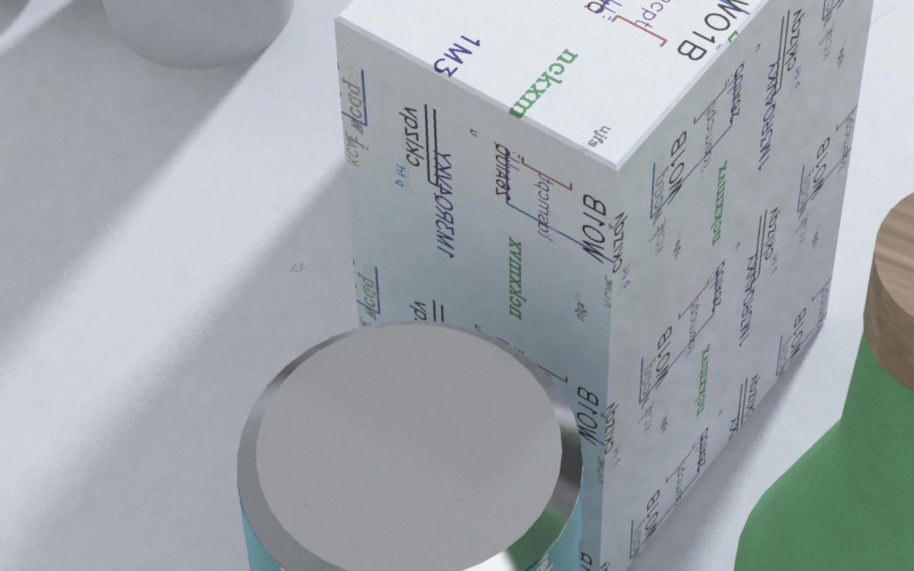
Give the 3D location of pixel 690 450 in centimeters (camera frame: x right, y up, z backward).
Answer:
(5.5, -3.9, -64.0)

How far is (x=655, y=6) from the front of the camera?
533 millimetres

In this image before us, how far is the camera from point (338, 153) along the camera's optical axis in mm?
721

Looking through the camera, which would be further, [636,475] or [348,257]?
[348,257]

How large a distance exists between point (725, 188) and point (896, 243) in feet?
0.53

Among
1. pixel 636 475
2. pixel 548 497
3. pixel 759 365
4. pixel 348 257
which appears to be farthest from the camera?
pixel 348 257

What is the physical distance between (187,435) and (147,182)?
0.08m

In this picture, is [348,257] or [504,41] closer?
[504,41]

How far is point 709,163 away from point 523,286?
0.04 meters

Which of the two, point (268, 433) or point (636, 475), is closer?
point (268, 433)

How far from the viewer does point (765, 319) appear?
0.64 meters

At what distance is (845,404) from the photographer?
441 mm

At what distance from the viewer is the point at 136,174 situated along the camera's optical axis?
71.8 cm

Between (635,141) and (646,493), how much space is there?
13.6cm

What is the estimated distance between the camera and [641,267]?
0.55 metres

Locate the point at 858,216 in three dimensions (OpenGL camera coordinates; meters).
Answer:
(0.103, 0.018, -0.705)

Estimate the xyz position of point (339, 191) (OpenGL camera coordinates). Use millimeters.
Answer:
(-31, 24, -714)

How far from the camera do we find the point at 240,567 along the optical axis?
0.65 m

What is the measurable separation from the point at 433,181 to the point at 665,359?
0.07m

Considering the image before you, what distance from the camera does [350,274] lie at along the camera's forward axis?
697 mm

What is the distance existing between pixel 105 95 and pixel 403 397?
23.7cm

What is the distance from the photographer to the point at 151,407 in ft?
2.21

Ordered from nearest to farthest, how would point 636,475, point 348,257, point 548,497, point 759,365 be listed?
point 548,497 < point 636,475 < point 759,365 < point 348,257
